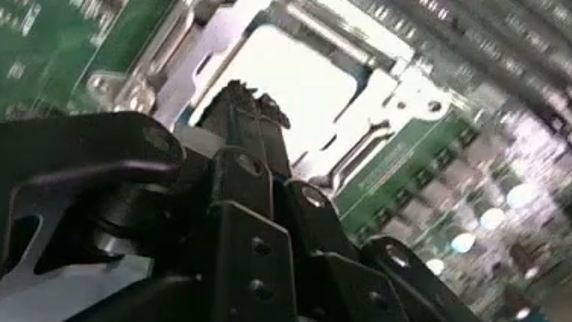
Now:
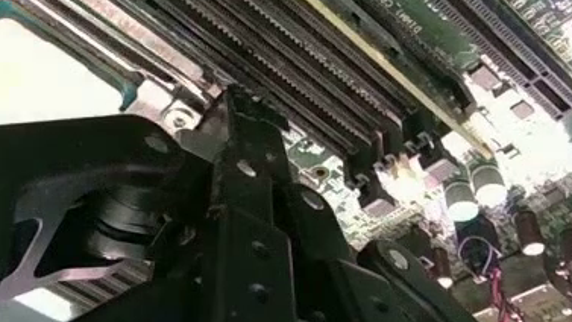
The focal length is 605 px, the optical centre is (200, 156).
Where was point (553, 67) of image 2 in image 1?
out of view
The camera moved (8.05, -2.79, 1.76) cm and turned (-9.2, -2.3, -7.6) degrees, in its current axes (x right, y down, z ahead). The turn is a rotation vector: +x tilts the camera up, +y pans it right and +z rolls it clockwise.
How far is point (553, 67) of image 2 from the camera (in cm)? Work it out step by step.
Match in image 1: out of view, so can't triangulate
Depth ≈ 13.4 cm
